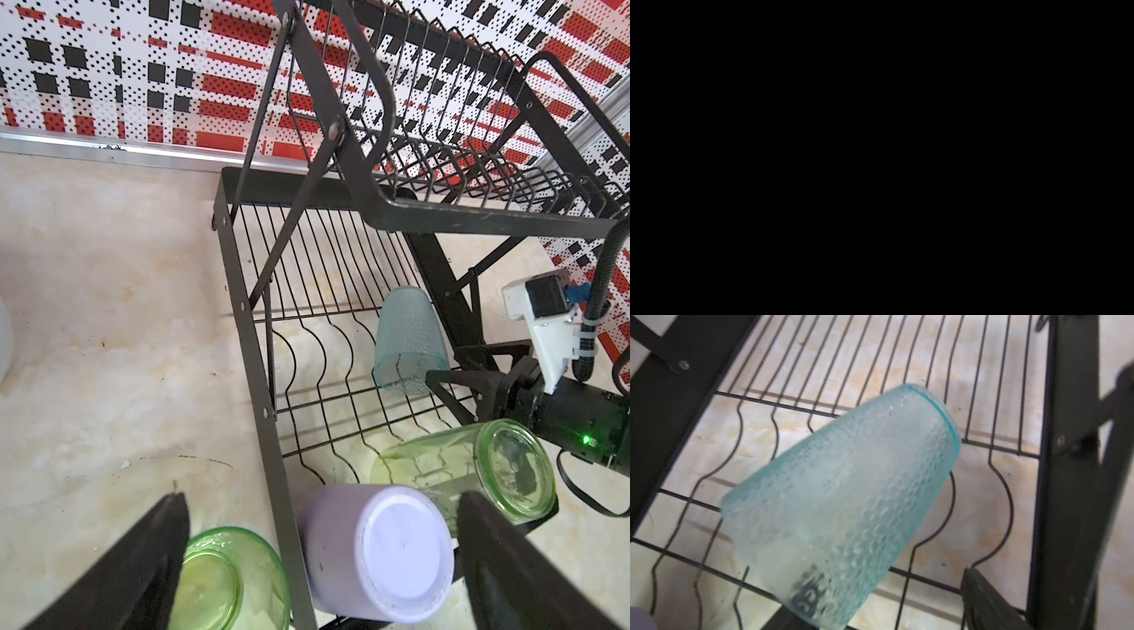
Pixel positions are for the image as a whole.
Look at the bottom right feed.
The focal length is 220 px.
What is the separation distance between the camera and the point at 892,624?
0.477ft

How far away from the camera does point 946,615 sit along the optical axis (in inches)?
5.56

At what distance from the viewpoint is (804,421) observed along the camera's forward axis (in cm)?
20.1

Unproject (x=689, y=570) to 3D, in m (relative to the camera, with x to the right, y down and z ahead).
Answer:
(-0.156, 0.074, 0.185)

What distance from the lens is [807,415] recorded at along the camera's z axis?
202 mm

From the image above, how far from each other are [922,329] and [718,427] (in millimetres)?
220

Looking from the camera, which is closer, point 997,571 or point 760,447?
point 997,571

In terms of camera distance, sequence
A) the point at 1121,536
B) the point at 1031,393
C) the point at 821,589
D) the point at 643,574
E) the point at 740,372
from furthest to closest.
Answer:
the point at 740,372, the point at 643,574, the point at 1031,393, the point at 1121,536, the point at 821,589

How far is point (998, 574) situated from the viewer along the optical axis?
0.142 meters

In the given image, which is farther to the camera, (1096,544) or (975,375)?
(975,375)

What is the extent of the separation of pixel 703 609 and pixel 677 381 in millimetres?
167

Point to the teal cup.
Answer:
[847, 511]

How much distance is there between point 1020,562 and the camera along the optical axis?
0.466ft

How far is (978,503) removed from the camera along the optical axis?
0.512 feet

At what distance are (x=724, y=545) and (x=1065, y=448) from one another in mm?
250

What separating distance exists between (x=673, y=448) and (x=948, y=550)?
23.0cm

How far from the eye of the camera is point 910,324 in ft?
0.685

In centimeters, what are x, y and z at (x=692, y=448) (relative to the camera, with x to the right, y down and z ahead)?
(-18.5, -2.2, 22.0)
